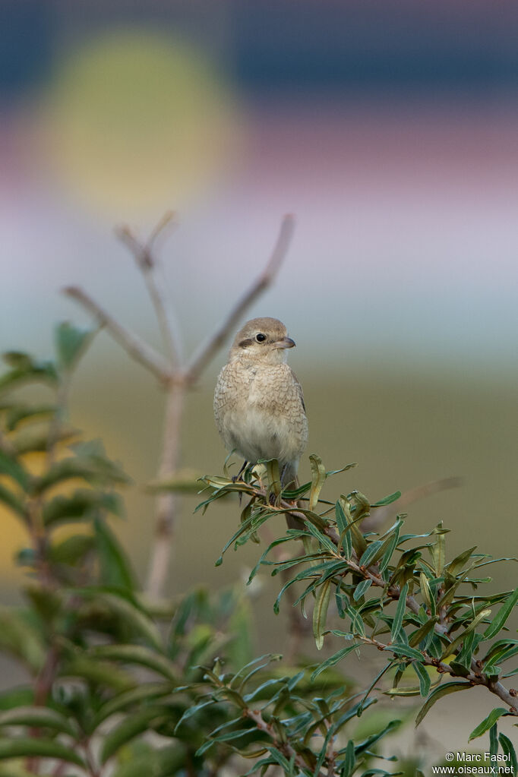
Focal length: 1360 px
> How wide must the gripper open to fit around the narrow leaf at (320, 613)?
9 millimeters
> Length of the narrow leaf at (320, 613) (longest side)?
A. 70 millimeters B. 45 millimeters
B. 45 millimeters
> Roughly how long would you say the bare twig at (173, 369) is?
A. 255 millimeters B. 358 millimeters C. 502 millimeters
B. 358 millimeters
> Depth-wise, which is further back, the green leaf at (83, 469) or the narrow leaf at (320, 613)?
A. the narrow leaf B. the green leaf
B. the green leaf
